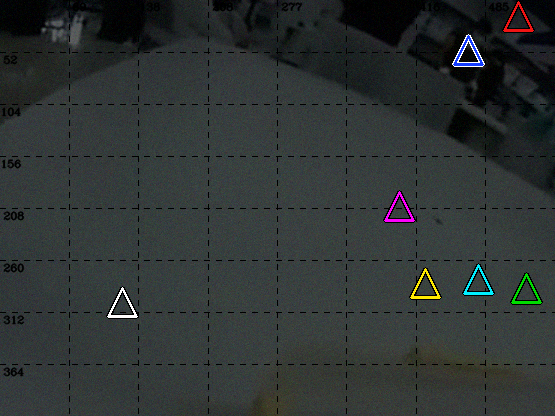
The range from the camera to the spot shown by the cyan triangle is 342mm.
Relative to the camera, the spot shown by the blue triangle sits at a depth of 3274mm.
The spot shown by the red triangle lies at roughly 3502mm from the camera.
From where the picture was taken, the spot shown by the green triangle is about 368mm away.
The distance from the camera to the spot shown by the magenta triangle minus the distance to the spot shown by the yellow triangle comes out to 119mm.
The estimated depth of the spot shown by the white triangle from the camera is 195mm.
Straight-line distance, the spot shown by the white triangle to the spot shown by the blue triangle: 4040mm.
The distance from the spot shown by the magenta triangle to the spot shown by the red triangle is 4771mm.
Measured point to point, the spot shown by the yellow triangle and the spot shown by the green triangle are 180mm apart.
